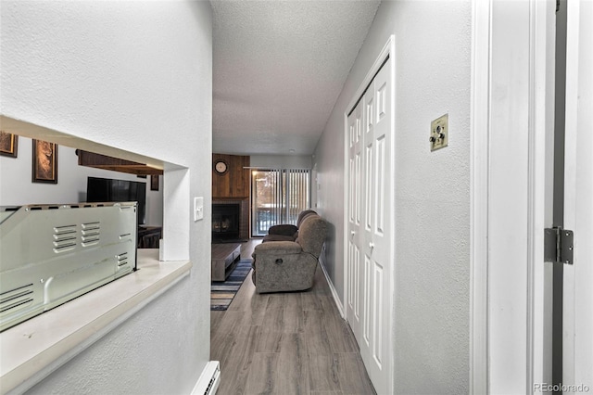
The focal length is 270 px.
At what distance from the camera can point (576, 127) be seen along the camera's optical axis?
68 cm

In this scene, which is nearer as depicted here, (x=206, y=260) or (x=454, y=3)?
(x=454, y=3)

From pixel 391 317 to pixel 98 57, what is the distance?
1.62m

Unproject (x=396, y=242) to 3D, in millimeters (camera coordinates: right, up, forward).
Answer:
(519, -234, 1386)

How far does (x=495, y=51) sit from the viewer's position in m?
0.74

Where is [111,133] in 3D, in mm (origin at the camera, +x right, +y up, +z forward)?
(-537, 184, 771)

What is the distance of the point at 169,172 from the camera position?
4.39 ft

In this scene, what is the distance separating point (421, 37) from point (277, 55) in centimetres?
145

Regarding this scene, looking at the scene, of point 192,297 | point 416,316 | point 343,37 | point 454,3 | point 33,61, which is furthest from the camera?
point 343,37

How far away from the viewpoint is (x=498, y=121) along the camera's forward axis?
29.0 inches

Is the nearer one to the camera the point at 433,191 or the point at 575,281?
the point at 575,281

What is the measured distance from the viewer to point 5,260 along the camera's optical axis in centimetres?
56

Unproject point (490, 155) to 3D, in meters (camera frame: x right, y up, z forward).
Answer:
(0.54, 0.12, 0.74)

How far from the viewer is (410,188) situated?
4.01ft

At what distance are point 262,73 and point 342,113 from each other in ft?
3.15

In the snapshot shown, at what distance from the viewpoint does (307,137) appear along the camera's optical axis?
5332mm

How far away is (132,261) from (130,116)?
592 mm

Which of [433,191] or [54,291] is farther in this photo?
[433,191]

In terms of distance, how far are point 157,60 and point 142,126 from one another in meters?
0.29

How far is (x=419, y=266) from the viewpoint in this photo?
3.73 feet

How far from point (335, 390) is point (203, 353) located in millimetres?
874

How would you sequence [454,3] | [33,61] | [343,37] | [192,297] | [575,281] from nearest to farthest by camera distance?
[33,61] → [575,281] → [454,3] → [192,297] → [343,37]

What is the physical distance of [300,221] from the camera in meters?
5.34
